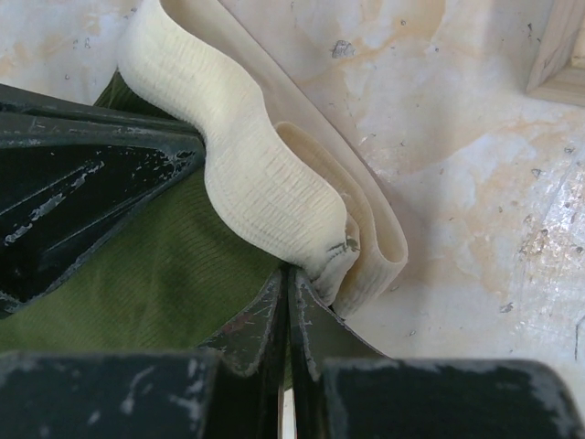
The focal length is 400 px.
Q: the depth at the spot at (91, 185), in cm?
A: 12.9 cm
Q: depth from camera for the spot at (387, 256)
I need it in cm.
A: 12.6 cm
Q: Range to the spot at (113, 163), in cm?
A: 12.8 cm
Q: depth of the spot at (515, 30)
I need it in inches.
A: 4.5 in
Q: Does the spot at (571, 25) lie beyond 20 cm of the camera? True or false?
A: false
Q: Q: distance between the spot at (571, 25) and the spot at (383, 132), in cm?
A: 6.2 cm
